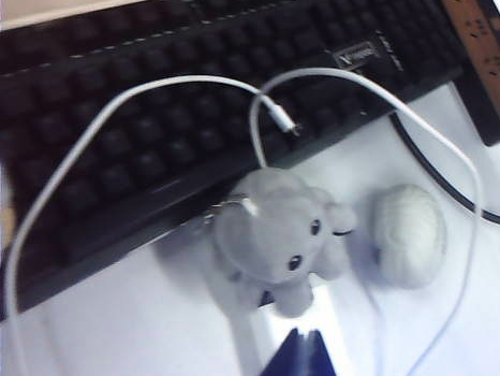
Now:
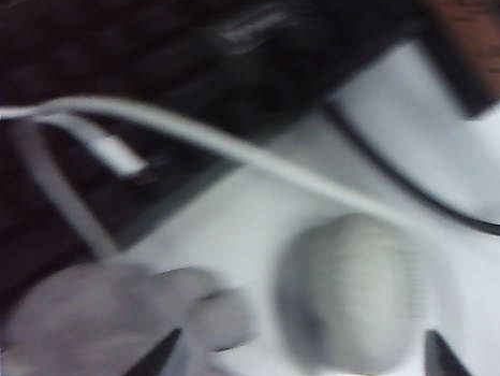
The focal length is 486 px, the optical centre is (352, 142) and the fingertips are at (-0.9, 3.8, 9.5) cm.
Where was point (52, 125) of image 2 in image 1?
[250, 92]
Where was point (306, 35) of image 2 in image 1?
[387, 66]
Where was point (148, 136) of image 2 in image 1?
[297, 110]
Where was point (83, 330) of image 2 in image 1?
[285, 192]
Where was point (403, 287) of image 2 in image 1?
[438, 230]
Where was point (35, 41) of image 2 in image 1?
[244, 41]
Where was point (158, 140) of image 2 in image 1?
[301, 114]
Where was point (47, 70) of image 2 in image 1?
[249, 60]
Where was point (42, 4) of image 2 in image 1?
[248, 19]
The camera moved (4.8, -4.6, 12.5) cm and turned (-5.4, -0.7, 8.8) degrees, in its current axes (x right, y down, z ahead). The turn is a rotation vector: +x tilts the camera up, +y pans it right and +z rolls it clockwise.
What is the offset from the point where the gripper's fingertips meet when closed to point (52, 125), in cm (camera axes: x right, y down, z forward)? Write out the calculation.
In image 1: (250, 92)
Lens distortion: small
Corrected for the turn = (250, 92) rotated by (5.4, 0.7, -8.8) degrees = (245, 62)
Shift in x = 245 - 52 = 193 px
Pixels from centre = 245 - 352 = -107 px
Depth = (focal length · move right - pixels from centre · move ahead) / shift = (486 · 4.8 - (-107) · 12.5) / 193 = (2332.8 - (-1337.5)) / 193 = 3670.3 / 193 = 19.0 cm
Right of the camera = (x - centre x) · depth / focal length = (52 - 352) · 19.0 / 486 = -11.7 cm
Down from the camera = (y - centre y) · depth / focal length = (125 - 142) · 19.0 / 486 = -0.7 cm
From the fingertips = (right, down, depth) - fingertips = (-11.7, -0.7, 19.0) - (-0.9, 3.8, 9.5) = (-10.8, -4.5, 9.5) cm
Is that point where the fingertips would close? no
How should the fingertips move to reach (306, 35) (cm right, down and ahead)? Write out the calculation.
In image 1: (387, 66)
Lens distortion: small
Corrected for the turn = (387, 66) rotated by (5.4, 0.7, -8.8) degrees = (378, 13)
Shift in x = 378 - 306 = 72 px
Pixels from centre = 378 - 352 = 26 px
Depth = (focal length · move right - pixels from centre · move ahead) / shift = (486 · 4.8 - 26 · 12.5) / 72 = (2332.8 - 325) / 72 = 2007.8 / 72 = 27.9 cm
Right of the camera = (x - centre x) · depth / focal length = (306 - 352) · 27.9 / 486 = -2.6 cm
Down from the camera = (y - centre y) · depth / focal length = (35 - 142) · 27.9 / 486 = -6.1 cm
From the fingertips = (right, down, depth) - fingertips = (-2.6, -6.1, 27.9) - (-0.9, 3.8, 9.5) = (-1.7, -9.9, 18.4) cm
Is that point where the fingertips would close? no
